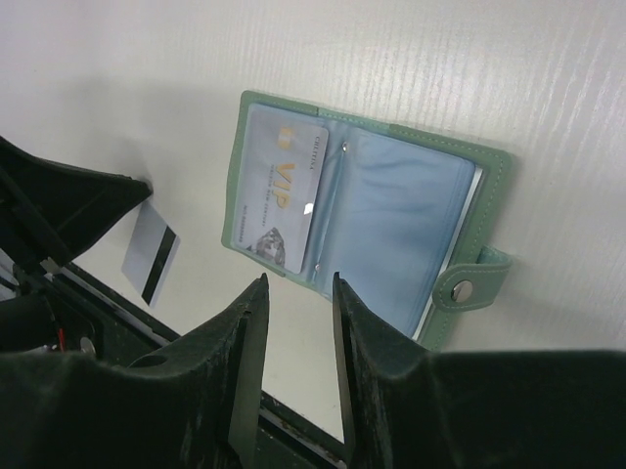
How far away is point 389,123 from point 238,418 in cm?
15.1

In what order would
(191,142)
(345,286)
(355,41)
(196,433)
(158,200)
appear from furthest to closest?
(158,200), (191,142), (355,41), (345,286), (196,433)

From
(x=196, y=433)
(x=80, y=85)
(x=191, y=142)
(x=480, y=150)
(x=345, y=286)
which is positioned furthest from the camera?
(x=80, y=85)

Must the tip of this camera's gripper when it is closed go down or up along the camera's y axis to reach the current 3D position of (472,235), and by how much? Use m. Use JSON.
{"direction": "up", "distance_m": 0.020}

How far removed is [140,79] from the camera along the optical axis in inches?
11.55

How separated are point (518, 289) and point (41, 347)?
500 millimetres

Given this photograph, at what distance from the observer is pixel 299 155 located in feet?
0.696

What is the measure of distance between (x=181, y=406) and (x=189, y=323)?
27.6 centimetres

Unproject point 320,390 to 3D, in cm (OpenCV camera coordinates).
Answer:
(0.3, 9.9, 24.6)

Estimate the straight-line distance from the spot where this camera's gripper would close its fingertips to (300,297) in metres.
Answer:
0.094

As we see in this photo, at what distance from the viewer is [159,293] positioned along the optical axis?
1.077ft

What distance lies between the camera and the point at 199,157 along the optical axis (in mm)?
271

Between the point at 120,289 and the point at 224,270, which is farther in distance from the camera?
the point at 120,289

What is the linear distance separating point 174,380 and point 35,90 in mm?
462

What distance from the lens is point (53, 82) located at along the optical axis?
36.8cm

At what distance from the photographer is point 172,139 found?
11.16 inches

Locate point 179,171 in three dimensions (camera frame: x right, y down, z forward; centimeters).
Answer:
(-10.1, -4.9, 28.5)

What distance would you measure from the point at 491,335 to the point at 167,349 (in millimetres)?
152

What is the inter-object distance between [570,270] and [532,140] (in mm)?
56

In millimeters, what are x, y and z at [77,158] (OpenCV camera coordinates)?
(-229, -75, 365)

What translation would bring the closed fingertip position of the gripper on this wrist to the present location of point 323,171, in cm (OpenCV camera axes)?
(1.0, -5.5, 5.7)

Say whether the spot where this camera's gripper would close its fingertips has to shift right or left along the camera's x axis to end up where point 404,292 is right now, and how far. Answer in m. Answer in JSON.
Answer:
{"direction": "right", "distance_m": 0.051}

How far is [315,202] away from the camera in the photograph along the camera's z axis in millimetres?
212

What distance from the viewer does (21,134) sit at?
1.396 ft

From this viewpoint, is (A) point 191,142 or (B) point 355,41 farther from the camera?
(A) point 191,142

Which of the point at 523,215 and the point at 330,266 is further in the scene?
the point at 330,266

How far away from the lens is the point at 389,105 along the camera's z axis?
189 mm
